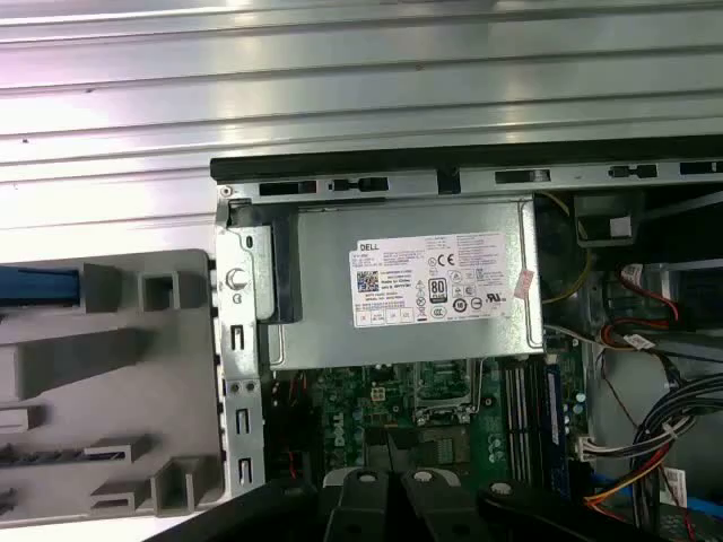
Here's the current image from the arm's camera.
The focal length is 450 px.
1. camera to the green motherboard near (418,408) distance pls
Approximately 352 mm
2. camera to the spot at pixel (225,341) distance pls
Approximately 204 mm
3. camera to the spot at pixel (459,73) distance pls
Approximately 389 mm
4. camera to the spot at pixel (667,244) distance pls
Approximately 286 mm
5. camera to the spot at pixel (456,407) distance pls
Approximately 355 mm
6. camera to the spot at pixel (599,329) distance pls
Approximately 359 mm
